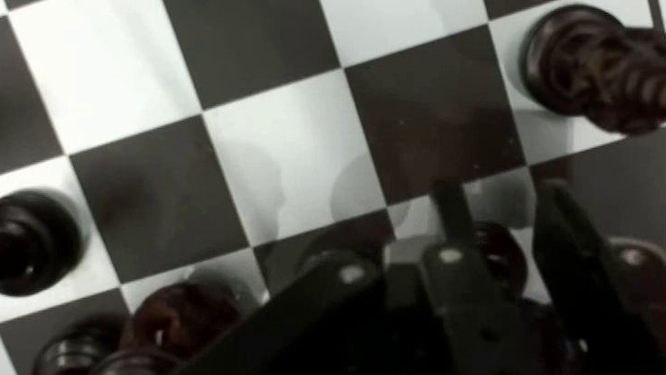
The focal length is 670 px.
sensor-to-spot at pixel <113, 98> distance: 183 millimetres.
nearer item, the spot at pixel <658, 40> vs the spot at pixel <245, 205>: The spot at pixel <658, 40>.
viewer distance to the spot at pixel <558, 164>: 174 millimetres.
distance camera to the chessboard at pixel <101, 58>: 181 millimetres.
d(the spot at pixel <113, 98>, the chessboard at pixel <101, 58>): 11 millimetres.
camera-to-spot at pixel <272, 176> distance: 184 millimetres.
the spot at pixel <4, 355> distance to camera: 206 millimetres.
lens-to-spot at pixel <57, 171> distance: 190 millimetres.
